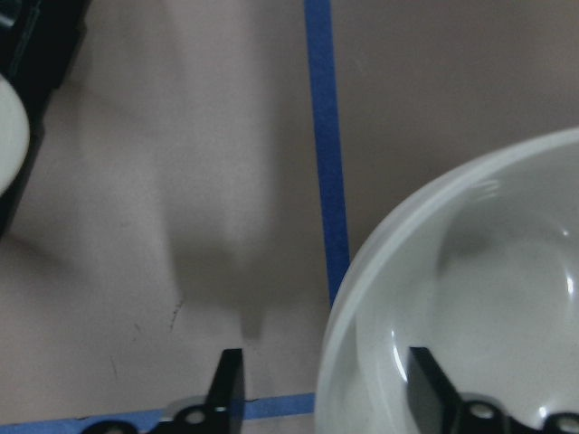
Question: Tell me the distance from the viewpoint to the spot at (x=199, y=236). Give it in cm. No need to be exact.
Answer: approx. 17 centimeters

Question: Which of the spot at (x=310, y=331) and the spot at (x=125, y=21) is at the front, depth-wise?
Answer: the spot at (x=125, y=21)

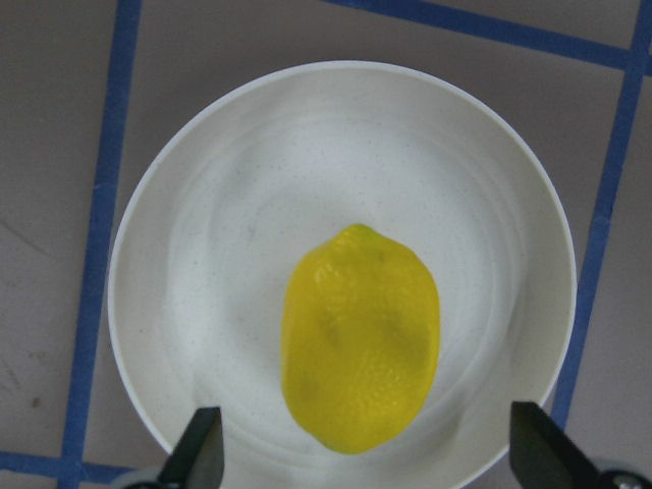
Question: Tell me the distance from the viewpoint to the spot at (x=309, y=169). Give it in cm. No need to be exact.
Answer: approx. 21 centimeters

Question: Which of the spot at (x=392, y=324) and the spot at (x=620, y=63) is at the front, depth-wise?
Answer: the spot at (x=392, y=324)

